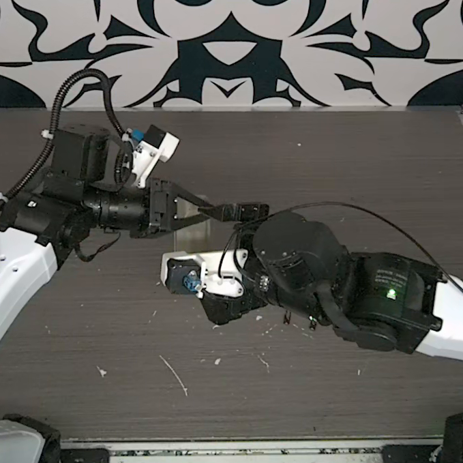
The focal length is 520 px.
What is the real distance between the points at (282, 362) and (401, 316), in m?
0.465
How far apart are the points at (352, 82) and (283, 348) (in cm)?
64.5
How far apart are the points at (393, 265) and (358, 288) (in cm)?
3.9
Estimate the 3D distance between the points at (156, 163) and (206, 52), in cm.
53.8
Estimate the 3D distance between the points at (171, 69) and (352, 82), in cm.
42.7
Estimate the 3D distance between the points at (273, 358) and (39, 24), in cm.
81.1
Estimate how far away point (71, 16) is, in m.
1.086
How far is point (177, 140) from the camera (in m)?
0.704
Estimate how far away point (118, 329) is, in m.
0.901
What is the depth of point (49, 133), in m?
0.595
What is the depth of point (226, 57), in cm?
116.7
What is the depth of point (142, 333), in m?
0.892
